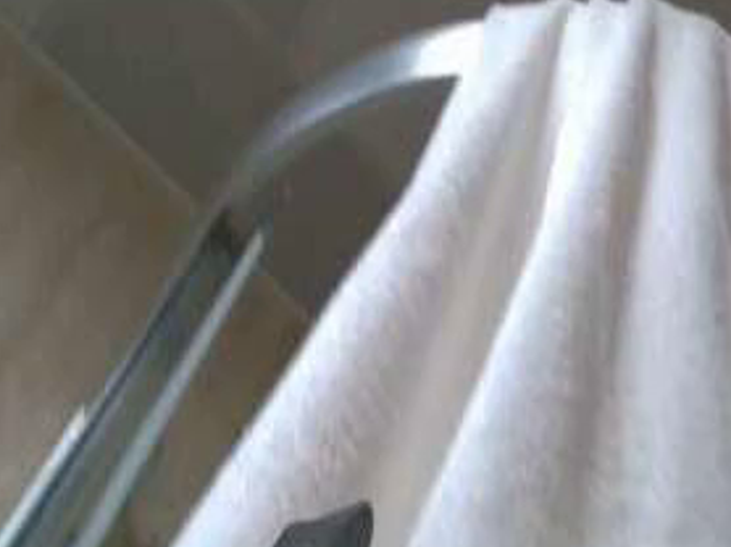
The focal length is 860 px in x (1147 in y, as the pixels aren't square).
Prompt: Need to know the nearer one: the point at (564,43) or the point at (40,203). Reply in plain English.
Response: The point at (564,43) is the nearer one.

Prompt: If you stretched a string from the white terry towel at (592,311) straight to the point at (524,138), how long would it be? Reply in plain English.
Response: I get 16.6 cm.

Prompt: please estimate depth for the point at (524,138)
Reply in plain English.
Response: Around 53.5 cm.

